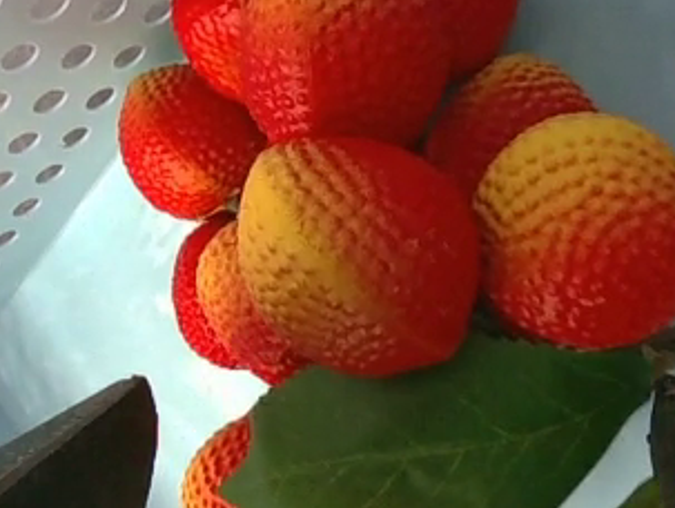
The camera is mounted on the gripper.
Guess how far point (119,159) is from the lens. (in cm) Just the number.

25.6

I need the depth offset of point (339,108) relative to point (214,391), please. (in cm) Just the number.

-11.5

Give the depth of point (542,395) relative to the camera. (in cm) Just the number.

13.4

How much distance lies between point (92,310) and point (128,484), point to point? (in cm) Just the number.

15.2

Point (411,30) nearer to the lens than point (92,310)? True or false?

True

